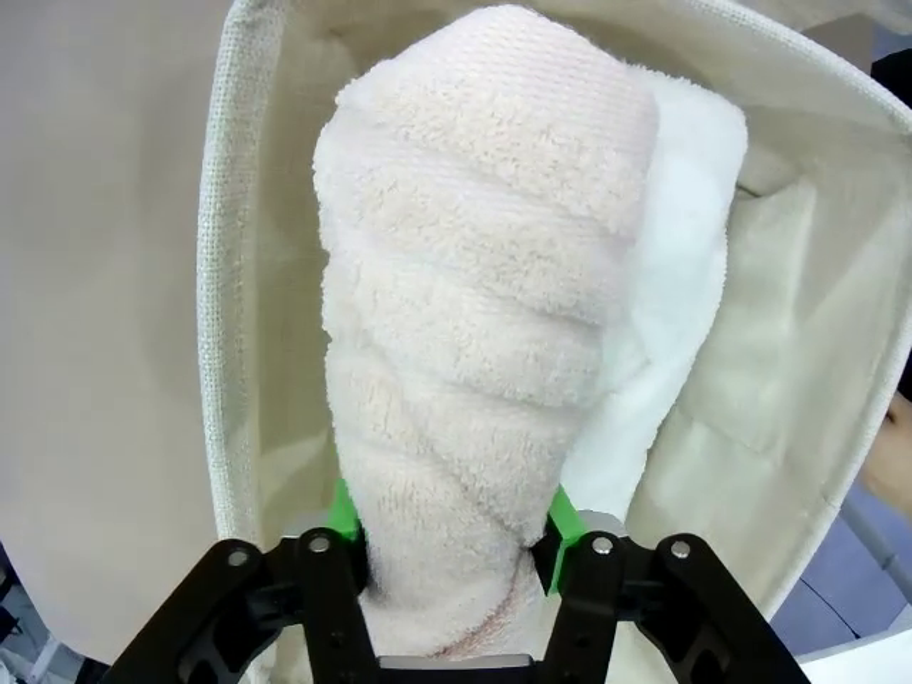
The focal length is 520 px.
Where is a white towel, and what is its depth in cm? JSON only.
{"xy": [482, 160], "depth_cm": 8.8}
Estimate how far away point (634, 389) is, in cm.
18.0
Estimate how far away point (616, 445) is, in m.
0.191
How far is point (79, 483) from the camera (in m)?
0.287
